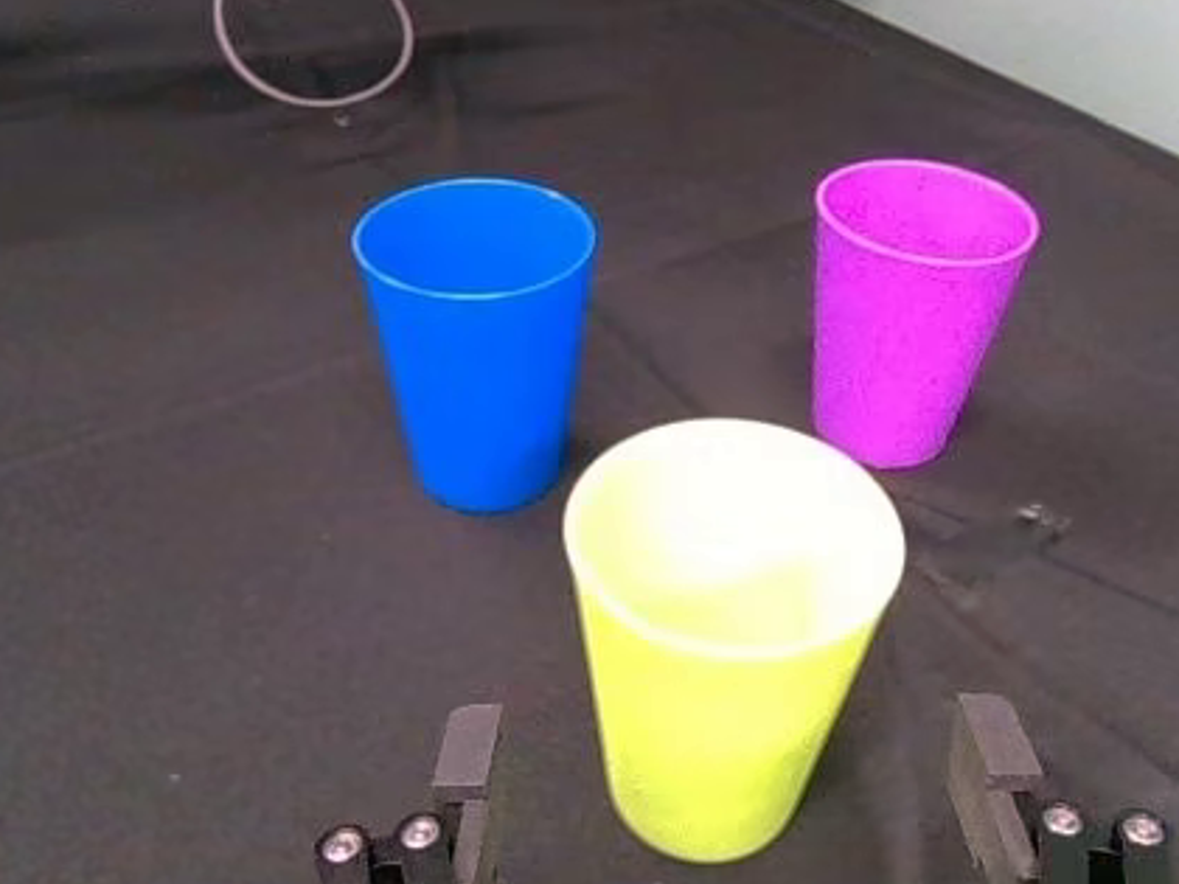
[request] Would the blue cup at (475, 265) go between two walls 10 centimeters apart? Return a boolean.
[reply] True
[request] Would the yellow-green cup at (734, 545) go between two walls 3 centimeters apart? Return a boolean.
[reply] False
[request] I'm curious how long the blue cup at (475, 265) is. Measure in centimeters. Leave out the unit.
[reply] 9
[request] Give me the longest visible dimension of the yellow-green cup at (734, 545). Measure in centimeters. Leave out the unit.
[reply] 9
